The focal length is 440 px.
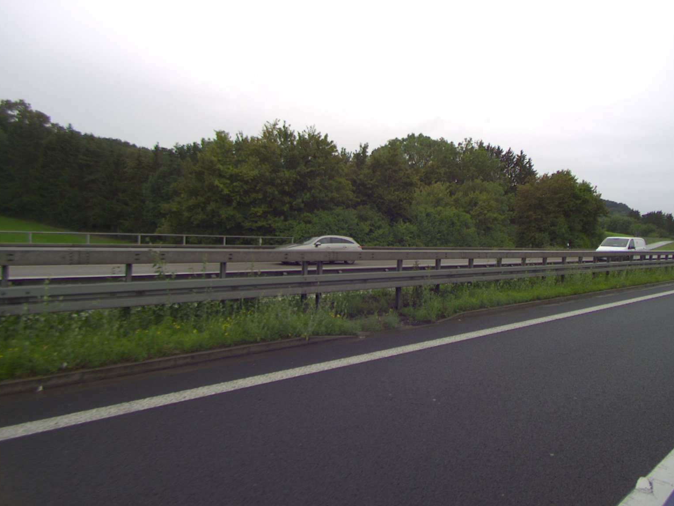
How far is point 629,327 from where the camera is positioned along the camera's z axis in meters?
7.70

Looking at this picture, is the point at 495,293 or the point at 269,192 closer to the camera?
the point at 495,293

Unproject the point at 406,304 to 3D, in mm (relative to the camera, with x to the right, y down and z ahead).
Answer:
(1548, 1104, 9684)

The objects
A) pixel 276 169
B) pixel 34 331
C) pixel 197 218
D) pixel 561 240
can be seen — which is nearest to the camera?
pixel 34 331

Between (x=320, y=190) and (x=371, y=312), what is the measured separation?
857 inches

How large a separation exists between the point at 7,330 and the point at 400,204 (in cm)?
3080

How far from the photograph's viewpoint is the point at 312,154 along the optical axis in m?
29.7

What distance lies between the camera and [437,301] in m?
8.86

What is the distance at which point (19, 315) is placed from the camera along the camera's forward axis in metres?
5.29

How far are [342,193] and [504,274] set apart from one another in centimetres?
2218

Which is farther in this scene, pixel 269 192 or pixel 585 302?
pixel 269 192

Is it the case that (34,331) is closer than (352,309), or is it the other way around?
(34,331)

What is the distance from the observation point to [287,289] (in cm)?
696

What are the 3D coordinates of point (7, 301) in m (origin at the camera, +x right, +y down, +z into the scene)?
(-3.71, 0.52, 5.16)

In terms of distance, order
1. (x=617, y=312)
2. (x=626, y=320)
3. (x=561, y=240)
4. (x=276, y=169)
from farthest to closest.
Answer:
(x=561, y=240) → (x=276, y=169) → (x=617, y=312) → (x=626, y=320)

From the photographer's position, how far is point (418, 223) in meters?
35.1

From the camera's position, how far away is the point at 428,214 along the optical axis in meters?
36.9

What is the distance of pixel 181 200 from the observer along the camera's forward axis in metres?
29.0

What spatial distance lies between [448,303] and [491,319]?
942mm

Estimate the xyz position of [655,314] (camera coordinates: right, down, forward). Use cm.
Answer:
(695, 130, 919)

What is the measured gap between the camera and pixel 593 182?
51.5 meters

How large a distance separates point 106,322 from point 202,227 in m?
23.5

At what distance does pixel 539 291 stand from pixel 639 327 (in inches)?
148
